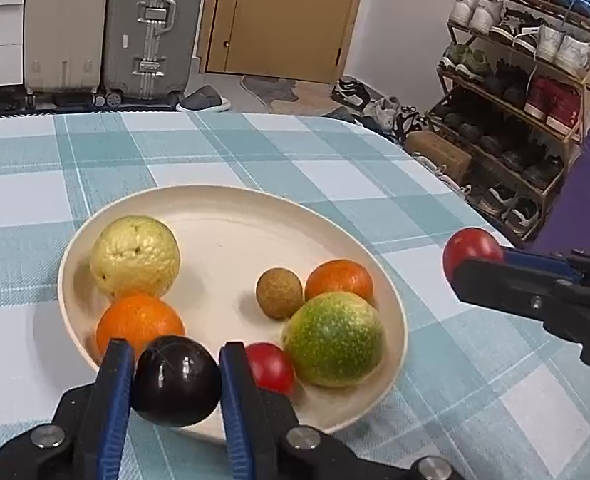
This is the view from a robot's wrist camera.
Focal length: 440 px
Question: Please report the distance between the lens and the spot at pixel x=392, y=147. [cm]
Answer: roughly 67 cm

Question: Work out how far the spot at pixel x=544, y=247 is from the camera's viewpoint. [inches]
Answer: roughly 66 in

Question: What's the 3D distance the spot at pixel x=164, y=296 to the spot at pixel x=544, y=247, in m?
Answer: roughly 1.84 m

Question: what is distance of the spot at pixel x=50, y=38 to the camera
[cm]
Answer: roughly 146 cm

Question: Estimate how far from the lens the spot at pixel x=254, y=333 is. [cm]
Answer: roughly 28 cm

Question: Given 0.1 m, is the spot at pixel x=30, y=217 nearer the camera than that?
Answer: no

